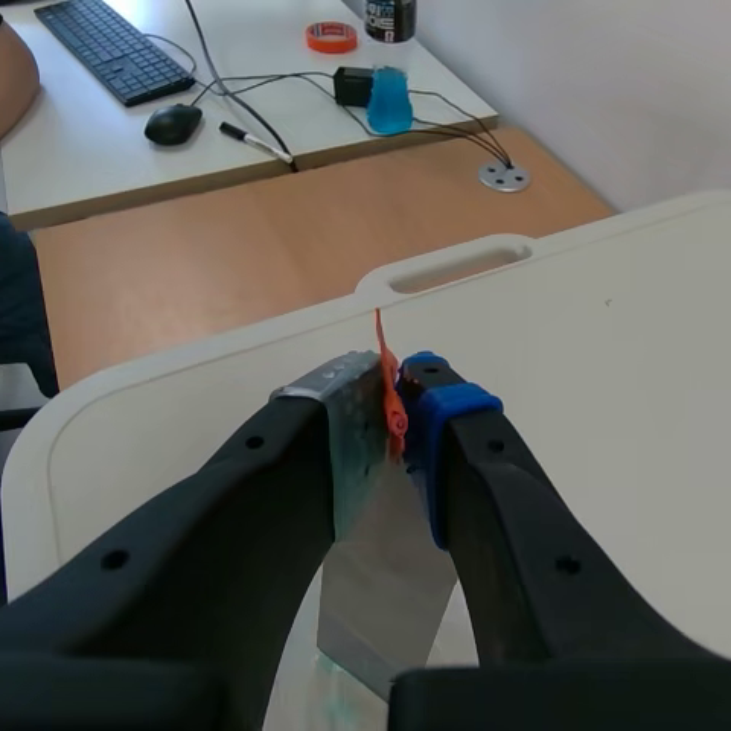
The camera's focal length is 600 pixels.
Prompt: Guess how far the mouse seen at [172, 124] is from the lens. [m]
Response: 0.816

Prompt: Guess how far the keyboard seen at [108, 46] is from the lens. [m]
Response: 0.963

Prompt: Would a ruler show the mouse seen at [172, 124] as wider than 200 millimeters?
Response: no

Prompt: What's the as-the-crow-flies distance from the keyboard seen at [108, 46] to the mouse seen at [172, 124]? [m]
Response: 0.296

